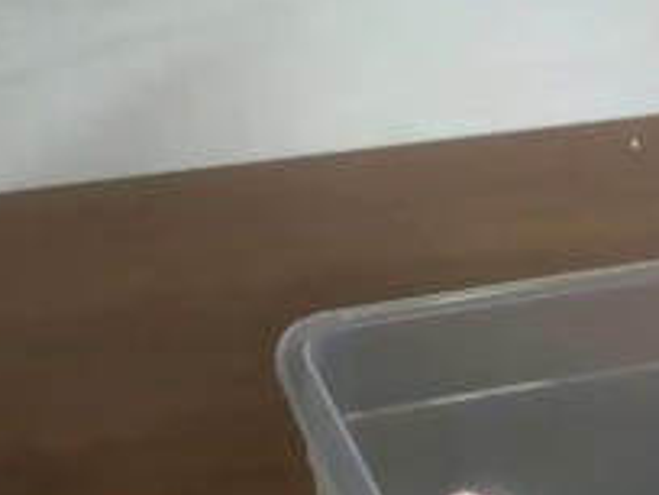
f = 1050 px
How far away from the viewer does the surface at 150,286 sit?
~20.0 in
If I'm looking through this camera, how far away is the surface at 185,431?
~15.9 in
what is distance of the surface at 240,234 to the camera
~21.9 in
